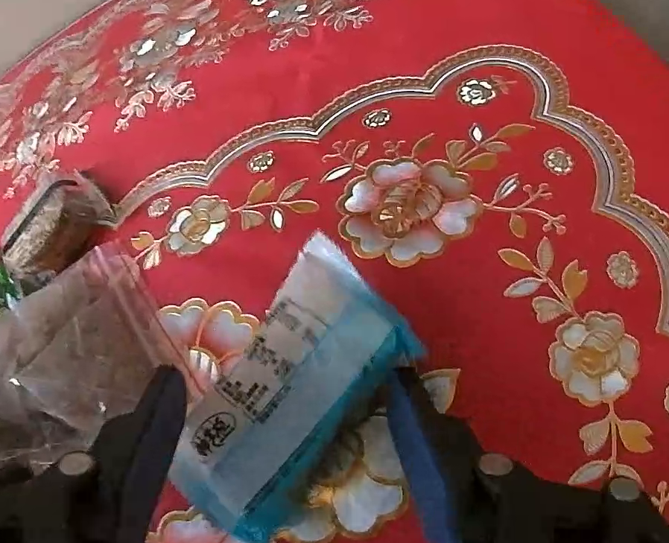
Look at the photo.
Question: Which one is less deep in the scene, the blue-and-white packet at (290, 386) or the surface at (217, 287)?
Answer: the blue-and-white packet at (290, 386)

Question: Need depth of the surface at (354, 261) from the camera.
Answer: 0.154 m

Question: From this vantage point, how far off is the surface at (15, 240)?
Answer: 0.191 m

Question: distance camera the surface at (445, 118)
Answer: 0.169 m

Question: How far into the scene is the surface at (429, 266), counting from the camera?
Answer: 0.145 m

